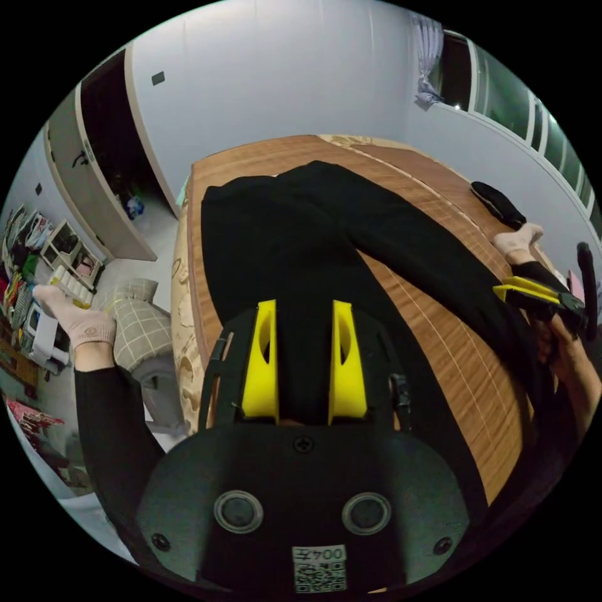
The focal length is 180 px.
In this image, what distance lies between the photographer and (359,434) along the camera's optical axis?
4.8 centimetres

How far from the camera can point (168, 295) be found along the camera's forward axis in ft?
3.39

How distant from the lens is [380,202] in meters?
0.37

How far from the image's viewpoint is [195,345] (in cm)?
23.6

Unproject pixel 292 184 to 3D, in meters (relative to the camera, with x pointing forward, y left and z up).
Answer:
(0.424, 0.032, 0.340)

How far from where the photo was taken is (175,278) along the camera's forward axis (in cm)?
31.5

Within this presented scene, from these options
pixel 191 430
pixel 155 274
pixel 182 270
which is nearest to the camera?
pixel 191 430

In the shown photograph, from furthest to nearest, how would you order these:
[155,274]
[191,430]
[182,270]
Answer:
[155,274], [182,270], [191,430]

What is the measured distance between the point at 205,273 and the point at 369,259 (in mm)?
305

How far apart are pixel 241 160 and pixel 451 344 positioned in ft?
3.36

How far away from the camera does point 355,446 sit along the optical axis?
4.5 centimetres

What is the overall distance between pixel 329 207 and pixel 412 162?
872 mm

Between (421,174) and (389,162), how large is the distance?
0.17 m

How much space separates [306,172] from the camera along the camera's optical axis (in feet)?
1.51

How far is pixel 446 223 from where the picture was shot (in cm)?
38.6

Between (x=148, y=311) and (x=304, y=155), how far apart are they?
34.31 inches

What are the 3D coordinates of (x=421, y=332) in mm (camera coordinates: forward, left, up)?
(244, -188, -41)

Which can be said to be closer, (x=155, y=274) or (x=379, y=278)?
(x=379, y=278)

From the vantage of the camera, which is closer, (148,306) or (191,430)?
(191,430)

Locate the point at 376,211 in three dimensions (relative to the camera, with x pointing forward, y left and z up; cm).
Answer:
(34.8, -16.4, 21.4)

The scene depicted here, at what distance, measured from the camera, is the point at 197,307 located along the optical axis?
26.4 centimetres

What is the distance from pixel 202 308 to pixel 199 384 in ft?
0.39
